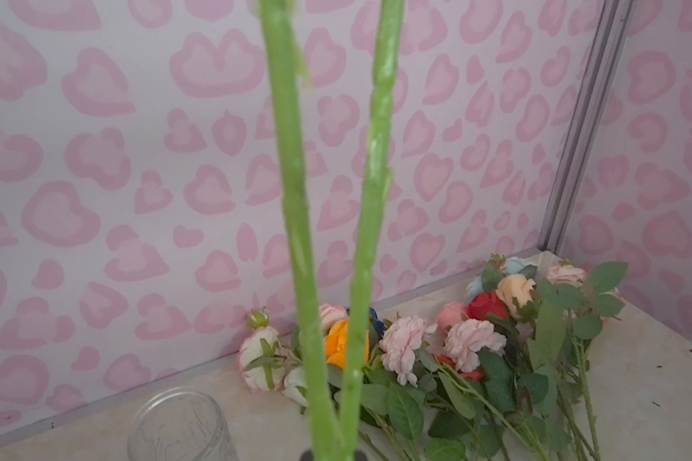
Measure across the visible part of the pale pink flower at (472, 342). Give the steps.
Real size ≈ 6.5 cm
Endpoints: (449, 357), (493, 329)
Size in the image = sqrt((493 - 449)^2 + (357 - 329)^2) = 52 px
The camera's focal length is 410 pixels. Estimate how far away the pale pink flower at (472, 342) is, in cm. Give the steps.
Distance from the camera = focal length * real size / size in the image = 410 * 6.5 / 52 = 51.2 cm
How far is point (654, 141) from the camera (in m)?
0.629
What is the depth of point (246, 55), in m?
0.452
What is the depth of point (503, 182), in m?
0.705
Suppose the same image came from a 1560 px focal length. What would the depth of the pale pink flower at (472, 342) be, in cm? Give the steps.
Distance from the camera = focal length * real size / size in the image = 1560 * 6.5 / 52 = 195.0 cm
